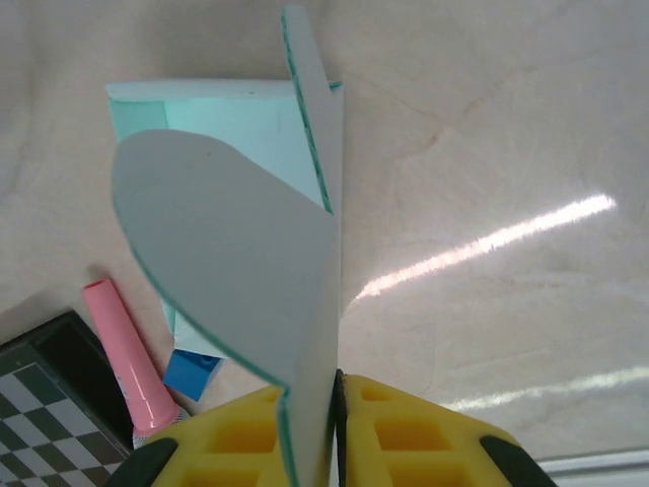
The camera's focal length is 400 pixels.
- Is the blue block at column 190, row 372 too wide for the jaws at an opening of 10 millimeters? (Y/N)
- Y
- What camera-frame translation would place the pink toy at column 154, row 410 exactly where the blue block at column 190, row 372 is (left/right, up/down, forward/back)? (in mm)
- 40 millimeters right; 41 millimeters up; 32 millimeters back
